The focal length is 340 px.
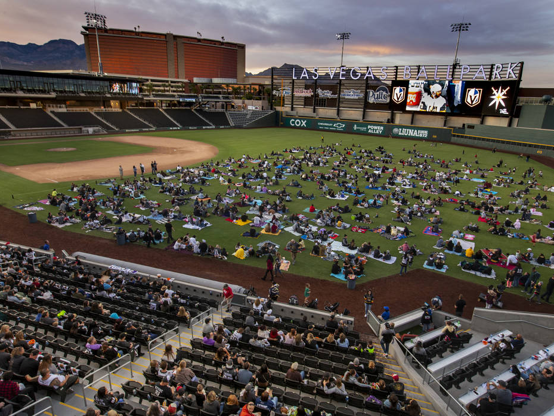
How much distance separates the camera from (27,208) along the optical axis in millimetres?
29604

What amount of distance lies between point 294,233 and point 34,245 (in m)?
17.7

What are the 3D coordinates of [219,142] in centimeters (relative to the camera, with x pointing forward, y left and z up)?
(6793, 1132, 1291)

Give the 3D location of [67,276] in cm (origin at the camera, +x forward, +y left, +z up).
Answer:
(1739, 1039, -340)

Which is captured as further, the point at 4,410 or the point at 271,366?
the point at 271,366

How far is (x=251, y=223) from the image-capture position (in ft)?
89.0

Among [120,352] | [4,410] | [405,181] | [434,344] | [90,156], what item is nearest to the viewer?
[4,410]

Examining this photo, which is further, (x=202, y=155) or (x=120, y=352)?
(x=202, y=155)

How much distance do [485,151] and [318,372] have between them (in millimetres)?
62932

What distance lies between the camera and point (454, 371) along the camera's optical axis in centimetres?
1098

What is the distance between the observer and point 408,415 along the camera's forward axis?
8640mm

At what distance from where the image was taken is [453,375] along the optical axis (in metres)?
10.6

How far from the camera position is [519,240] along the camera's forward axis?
25.2 m

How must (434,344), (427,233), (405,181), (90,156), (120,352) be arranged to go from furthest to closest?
(90,156)
(405,181)
(427,233)
(434,344)
(120,352)

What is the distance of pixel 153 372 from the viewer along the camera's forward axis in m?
9.72

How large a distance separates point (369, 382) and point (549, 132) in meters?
65.6

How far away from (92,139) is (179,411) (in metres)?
68.7

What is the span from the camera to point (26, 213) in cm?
2845

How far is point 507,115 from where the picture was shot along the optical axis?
64196 mm

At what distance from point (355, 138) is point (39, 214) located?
62176mm

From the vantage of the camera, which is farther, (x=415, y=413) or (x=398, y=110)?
(x=398, y=110)

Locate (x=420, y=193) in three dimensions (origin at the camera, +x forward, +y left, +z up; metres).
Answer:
(36.24, -15.41, 1.54)

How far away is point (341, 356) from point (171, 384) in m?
5.48
